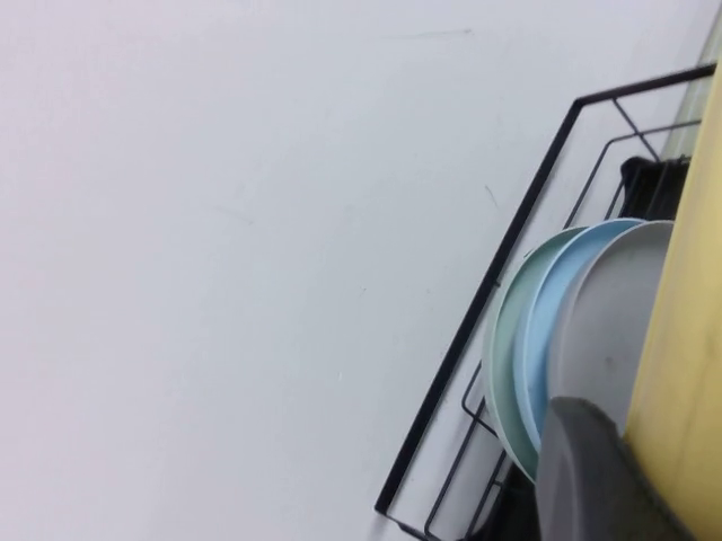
Seen from the camera, the point at <290, 364> lies at a depth of 482 millimetres.
Comparing how far the point at <108, 209> and the point at <300, 141> are from the camera, the nearer is the point at <108, 209>.
Of the two, the point at <265, 481> and the point at <636, 196>, the farther is the point at <636, 196>.
